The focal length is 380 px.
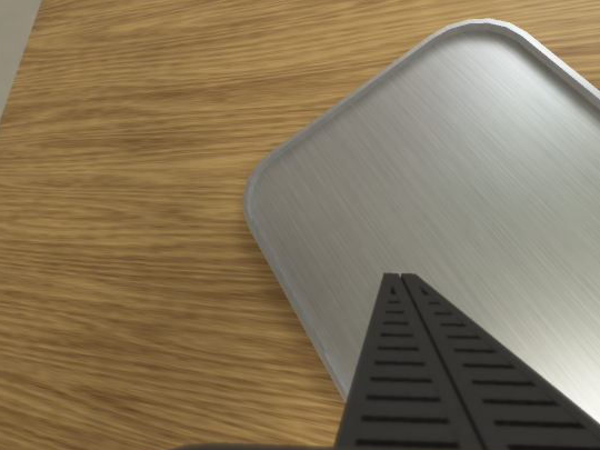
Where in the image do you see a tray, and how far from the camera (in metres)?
(476, 215), 0.251 metres

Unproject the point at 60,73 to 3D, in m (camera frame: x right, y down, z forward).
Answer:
(-0.275, -0.173, 0.438)

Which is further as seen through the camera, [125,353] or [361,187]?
[125,353]

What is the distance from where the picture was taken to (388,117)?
0.290 meters

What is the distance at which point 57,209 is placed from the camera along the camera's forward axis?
1.244 feet

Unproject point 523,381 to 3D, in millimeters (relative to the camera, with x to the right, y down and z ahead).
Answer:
(43, 30, 73)

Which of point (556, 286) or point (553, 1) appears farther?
point (553, 1)

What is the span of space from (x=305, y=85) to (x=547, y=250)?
0.718 ft

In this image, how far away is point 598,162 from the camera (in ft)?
0.778

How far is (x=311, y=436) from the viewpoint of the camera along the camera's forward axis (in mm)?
247

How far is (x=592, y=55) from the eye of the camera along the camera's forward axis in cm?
25.9

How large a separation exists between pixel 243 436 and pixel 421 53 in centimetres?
30.8

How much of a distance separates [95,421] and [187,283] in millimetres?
130

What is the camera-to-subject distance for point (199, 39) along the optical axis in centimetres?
38.2

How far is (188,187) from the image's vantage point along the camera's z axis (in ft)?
1.100

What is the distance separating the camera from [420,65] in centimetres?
29.4

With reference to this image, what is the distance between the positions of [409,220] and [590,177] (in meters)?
0.109
